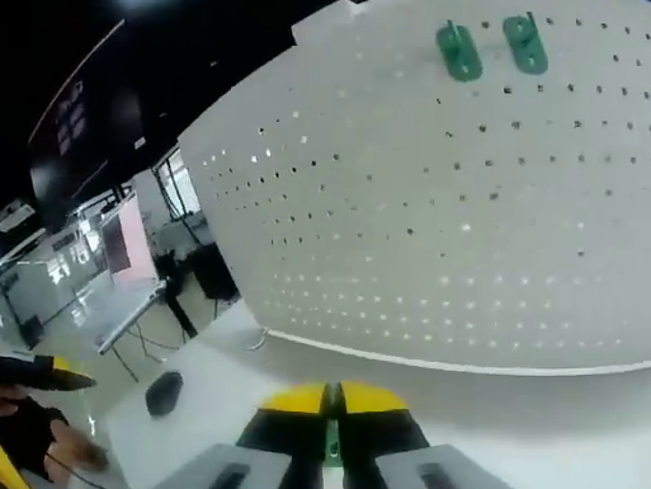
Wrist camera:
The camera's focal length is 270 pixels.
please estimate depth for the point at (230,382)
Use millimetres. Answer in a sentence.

The point at (230,382) lies at roughly 363mm from the camera.

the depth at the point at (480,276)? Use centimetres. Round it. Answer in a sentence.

Seen from the camera, the point at (480,276) lies at a depth of 21cm.

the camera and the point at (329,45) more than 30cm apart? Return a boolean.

false

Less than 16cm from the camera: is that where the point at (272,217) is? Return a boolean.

false

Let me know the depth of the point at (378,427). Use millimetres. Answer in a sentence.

Along the camera's viewing axis, the point at (378,427) is 65mm out.

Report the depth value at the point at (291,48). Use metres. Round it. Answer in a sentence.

The z-distance from the camera to the point at (291,48) is 0.20m.

